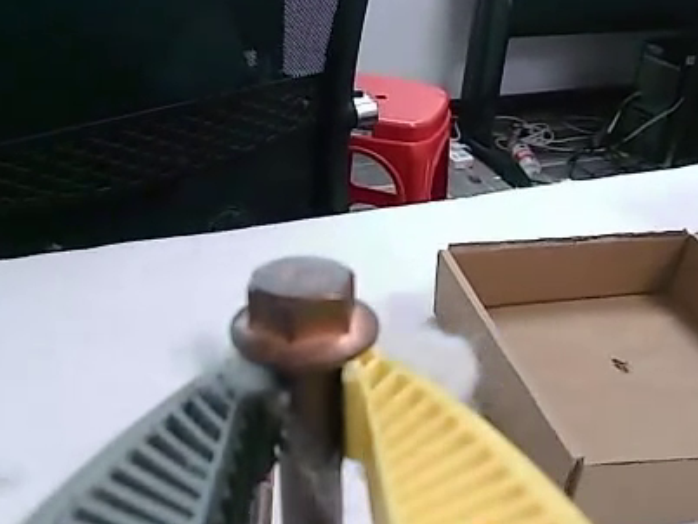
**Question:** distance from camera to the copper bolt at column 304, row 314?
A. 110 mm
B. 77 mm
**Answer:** A. 110 mm

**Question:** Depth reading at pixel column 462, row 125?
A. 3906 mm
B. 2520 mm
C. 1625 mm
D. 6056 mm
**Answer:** B. 2520 mm

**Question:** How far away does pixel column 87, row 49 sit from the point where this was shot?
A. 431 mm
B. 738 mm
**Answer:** B. 738 mm

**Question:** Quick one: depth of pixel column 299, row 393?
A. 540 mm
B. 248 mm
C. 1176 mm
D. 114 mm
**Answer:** D. 114 mm

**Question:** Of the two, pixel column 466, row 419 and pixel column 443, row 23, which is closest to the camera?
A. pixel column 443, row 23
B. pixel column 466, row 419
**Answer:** B. pixel column 466, row 419

